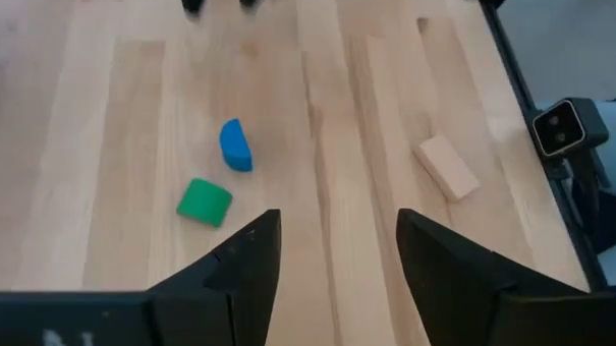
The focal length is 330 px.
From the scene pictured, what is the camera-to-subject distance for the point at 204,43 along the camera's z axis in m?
0.339

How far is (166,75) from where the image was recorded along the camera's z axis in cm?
31.9

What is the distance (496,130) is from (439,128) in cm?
6.2

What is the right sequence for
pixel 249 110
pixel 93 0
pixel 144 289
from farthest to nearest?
1. pixel 93 0
2. pixel 249 110
3. pixel 144 289

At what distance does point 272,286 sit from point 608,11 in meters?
2.356

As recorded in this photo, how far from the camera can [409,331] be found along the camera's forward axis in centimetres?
25.6

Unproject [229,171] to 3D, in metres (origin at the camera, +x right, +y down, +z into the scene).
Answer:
(-0.069, -0.001, 0.290)

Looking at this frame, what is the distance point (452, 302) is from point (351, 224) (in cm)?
21.1

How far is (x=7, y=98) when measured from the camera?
0.960 feet

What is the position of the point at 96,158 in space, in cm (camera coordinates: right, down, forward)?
(-18.2, -1.3, 28.1)

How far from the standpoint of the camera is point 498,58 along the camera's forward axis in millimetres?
376

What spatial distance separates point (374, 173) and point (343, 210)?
4.6 centimetres

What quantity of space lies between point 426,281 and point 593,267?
30.8cm

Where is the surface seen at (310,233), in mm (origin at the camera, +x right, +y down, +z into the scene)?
(2, 51, 277)

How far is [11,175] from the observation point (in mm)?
267

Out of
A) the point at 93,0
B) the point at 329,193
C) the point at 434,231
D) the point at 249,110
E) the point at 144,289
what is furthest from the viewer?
the point at 93,0

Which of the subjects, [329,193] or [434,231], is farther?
[329,193]

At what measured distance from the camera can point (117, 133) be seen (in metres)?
0.291

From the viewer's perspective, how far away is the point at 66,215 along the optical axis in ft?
0.855

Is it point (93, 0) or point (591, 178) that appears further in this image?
point (93, 0)

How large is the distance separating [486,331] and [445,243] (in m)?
0.021

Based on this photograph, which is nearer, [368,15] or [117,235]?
[117,235]

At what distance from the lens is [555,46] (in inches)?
60.49
